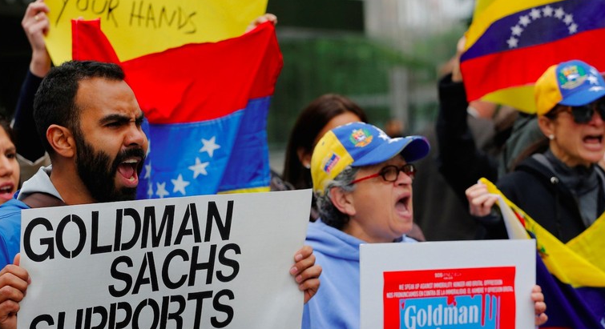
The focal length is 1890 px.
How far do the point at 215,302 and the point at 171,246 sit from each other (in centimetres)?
26

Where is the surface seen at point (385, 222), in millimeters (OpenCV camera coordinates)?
(347, 240, 7882)

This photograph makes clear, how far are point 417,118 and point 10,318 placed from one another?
33.4 metres

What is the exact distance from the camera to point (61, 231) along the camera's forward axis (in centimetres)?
578

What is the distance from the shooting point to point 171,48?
9235 mm

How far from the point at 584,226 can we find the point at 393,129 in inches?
619

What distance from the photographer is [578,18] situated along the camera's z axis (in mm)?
10810

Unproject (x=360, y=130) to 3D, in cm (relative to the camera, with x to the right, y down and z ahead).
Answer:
(25, -15, 817)

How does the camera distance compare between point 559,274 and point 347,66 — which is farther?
point 347,66

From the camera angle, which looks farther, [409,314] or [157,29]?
[157,29]

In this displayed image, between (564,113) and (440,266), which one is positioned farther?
(564,113)

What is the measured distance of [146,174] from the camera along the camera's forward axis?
8.56 m

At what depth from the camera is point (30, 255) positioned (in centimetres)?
567

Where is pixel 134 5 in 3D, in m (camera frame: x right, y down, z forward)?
(-0.81, -0.77, 9.11)

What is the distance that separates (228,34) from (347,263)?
1969 millimetres

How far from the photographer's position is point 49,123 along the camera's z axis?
655cm

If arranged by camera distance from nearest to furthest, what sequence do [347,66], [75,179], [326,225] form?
1. [75,179]
2. [326,225]
3. [347,66]

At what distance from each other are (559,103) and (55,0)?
2.55 metres

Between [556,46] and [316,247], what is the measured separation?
3.45 metres

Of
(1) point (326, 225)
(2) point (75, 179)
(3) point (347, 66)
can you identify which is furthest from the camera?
(3) point (347, 66)

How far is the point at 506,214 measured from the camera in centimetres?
818

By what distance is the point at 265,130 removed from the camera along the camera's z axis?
9.61 metres

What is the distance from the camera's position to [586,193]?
940 centimetres
